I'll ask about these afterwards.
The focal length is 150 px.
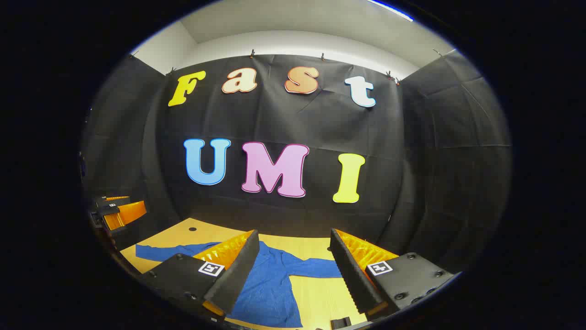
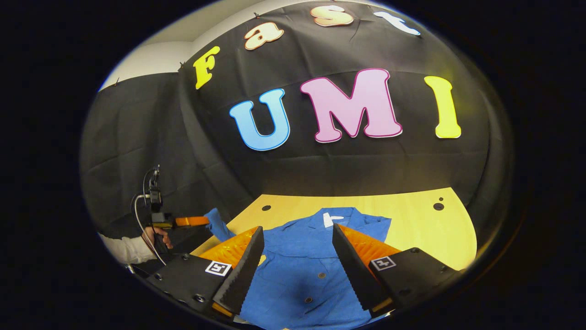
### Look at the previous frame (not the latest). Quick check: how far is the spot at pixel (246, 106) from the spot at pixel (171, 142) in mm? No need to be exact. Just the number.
569

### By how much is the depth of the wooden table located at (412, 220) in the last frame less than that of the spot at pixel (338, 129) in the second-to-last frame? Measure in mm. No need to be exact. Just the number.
353

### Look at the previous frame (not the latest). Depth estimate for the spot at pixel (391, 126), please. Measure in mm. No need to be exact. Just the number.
734

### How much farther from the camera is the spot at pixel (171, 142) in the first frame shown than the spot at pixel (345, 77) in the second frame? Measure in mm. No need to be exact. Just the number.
267

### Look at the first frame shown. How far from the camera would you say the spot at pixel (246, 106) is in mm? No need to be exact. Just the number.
717

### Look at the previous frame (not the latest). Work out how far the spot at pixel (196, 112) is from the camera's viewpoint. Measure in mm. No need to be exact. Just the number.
693

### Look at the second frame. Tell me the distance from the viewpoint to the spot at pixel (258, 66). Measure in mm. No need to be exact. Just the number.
524

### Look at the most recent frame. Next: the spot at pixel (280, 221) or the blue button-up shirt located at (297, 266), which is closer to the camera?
blue button-up shirt located at (297, 266)

